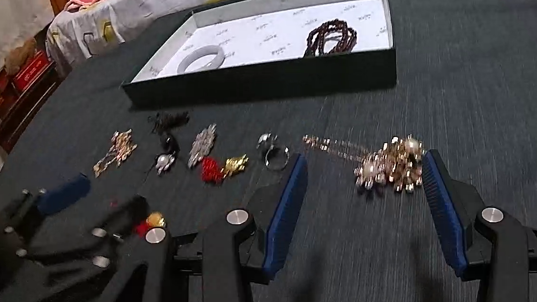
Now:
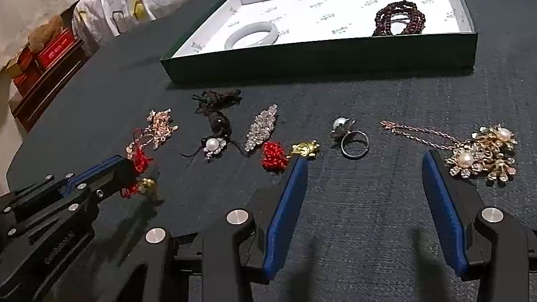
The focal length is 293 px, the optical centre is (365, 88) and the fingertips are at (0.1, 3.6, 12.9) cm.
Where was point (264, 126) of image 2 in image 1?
[204, 143]
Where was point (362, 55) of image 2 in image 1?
[294, 75]
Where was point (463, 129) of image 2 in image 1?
[378, 141]
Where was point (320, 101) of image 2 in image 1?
[254, 119]
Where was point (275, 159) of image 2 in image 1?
[210, 172]
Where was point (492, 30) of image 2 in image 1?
[422, 42]
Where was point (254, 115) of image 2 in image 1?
[196, 134]
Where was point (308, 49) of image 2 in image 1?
[248, 71]
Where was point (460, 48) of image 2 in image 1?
[380, 63]
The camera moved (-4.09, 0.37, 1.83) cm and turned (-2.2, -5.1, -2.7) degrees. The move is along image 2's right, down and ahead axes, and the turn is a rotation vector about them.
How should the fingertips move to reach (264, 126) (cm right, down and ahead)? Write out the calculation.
In image 1: (204, 143)
Lens distortion: too large to triangulate
Depth ≈ 21.1 cm
Right of the camera ≈ -7.7 cm
Down from the camera ≈ 2.9 cm
From the fingertips = (right, down, depth) − fingertips = (-7.7, 2.9, 21.1) − (0.1, 3.6, 12.9) = (-7.8, -0.7, 8.2) cm
Is that point where the fingertips would close? no
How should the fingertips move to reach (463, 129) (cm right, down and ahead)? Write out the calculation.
In image 1: (378, 141)
Lens distortion: too large to triangulate
Depth ≈ 19.1 cm
Right of the camera ≈ 6.7 cm
Down from the camera ≈ 2.8 cm
From the fingertips = (right, down, depth) − fingertips = (6.7, 2.8, 19.1) − (0.1, 3.6, 12.9) = (6.6, -0.8, 6.2) cm
Is that point where the fingertips would close? no
